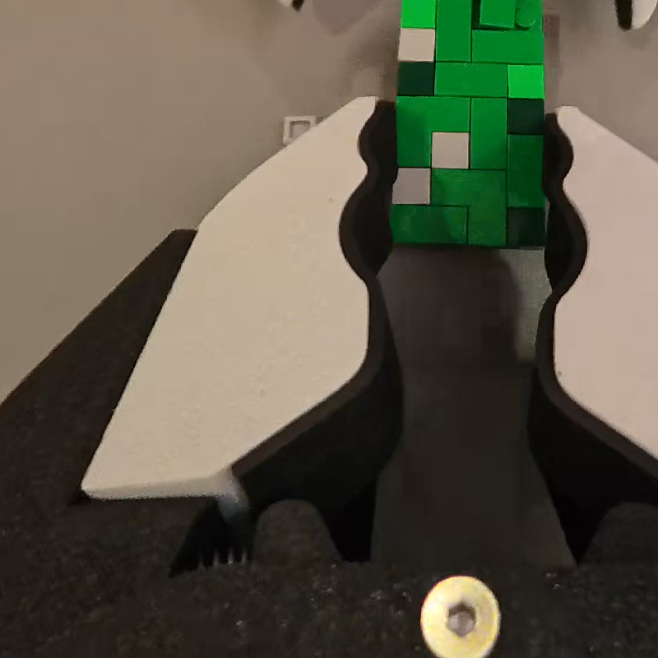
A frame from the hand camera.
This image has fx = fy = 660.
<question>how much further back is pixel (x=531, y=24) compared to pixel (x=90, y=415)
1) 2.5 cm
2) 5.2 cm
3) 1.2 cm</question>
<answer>2)</answer>
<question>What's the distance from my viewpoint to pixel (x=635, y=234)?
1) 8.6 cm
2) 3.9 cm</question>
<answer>1)</answer>
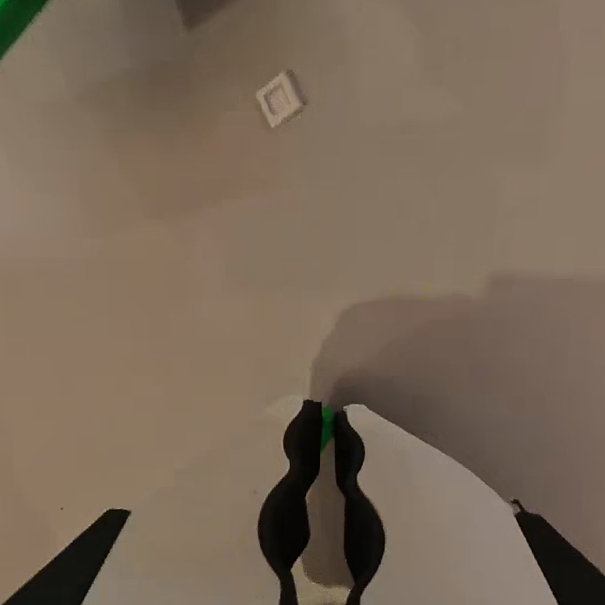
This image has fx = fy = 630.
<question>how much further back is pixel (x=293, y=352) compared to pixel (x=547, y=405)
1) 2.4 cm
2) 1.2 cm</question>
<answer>1)</answer>
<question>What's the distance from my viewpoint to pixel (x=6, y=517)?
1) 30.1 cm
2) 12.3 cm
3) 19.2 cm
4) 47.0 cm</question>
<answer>3)</answer>
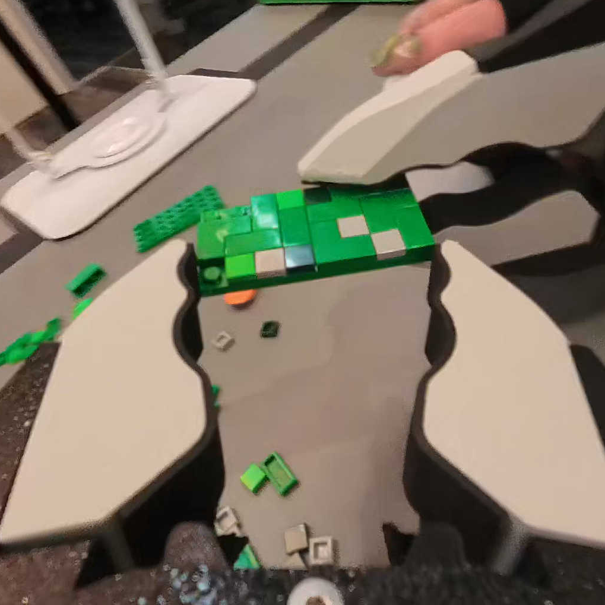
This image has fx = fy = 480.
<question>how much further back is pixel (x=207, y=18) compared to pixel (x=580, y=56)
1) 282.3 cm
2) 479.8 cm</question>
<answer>1)</answer>
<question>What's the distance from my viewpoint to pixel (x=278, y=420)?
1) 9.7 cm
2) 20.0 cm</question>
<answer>2)</answer>
